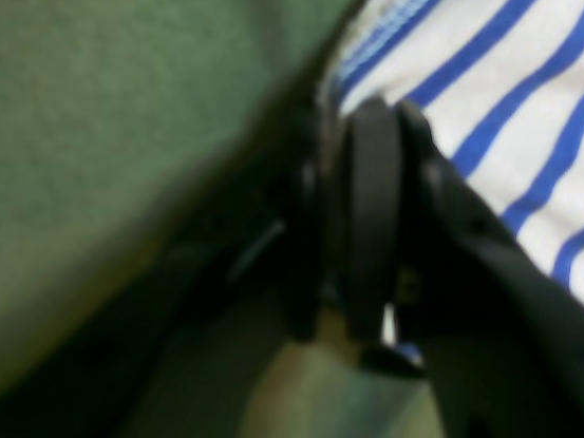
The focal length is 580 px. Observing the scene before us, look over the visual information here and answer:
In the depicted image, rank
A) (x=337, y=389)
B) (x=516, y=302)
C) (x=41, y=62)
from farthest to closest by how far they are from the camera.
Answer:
(x=337, y=389), (x=41, y=62), (x=516, y=302)

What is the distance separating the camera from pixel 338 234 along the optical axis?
104 mm

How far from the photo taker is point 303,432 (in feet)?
0.410

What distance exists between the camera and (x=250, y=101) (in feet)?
0.342

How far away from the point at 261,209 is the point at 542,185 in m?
0.080

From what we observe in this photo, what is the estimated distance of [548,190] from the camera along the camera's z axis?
13.4 cm

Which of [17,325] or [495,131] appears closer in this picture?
[17,325]

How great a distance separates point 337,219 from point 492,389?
4.1 centimetres

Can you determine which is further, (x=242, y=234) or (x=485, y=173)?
(x=485, y=173)

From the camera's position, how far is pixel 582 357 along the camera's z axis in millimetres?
61

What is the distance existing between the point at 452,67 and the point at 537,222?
45 millimetres

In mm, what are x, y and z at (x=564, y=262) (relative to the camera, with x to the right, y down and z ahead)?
(69, 11, 140)

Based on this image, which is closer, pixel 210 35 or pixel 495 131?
pixel 210 35

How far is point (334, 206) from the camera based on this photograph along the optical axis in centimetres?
10.4

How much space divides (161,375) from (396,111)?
0.062 metres

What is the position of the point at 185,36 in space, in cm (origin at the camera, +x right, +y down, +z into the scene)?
(-1.8, -3.2, 9.9)

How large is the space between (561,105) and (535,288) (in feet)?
0.255

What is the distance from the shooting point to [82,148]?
98mm

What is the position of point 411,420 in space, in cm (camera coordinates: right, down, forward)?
(2.8, 4.6, 13.4)

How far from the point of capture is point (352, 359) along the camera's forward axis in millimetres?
125

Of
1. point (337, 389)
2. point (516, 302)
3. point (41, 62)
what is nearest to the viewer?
point (516, 302)

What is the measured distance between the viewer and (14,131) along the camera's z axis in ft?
0.312
